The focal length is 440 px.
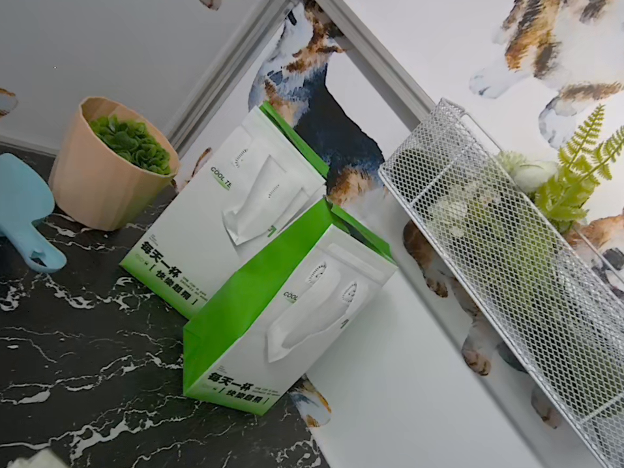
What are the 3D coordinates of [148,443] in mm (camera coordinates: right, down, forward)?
(-163, 199, 450)

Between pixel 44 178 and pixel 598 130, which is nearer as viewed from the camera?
pixel 598 130

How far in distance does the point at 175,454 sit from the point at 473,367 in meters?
0.37

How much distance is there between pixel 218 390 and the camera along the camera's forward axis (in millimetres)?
516

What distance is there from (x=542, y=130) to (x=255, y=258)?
0.39 metres

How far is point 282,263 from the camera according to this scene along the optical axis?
1.582 feet

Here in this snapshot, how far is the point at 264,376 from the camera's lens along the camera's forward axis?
522mm

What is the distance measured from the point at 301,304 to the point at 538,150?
0.36m

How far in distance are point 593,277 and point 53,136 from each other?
0.75 m

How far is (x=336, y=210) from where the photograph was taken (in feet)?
1.51

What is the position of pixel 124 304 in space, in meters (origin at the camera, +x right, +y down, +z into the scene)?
(-0.226, 0.081, 0.552)

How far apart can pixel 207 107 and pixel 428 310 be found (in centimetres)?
51.3

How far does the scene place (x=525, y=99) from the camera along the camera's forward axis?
55.9 centimetres

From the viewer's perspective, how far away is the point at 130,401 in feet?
1.53

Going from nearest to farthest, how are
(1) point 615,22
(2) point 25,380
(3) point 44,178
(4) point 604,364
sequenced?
(4) point 604,364, (2) point 25,380, (1) point 615,22, (3) point 44,178

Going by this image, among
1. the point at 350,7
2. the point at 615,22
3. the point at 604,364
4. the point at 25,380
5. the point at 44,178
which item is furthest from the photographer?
the point at 350,7

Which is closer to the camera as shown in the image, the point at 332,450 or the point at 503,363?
the point at 503,363

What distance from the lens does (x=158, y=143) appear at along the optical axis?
0.66m

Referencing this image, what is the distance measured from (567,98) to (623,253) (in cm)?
19.2

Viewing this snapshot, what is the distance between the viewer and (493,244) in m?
0.44

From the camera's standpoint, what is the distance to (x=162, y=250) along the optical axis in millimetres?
567

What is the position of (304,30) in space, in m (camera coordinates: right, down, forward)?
(-0.009, -0.314, 0.748)

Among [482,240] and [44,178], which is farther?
[44,178]
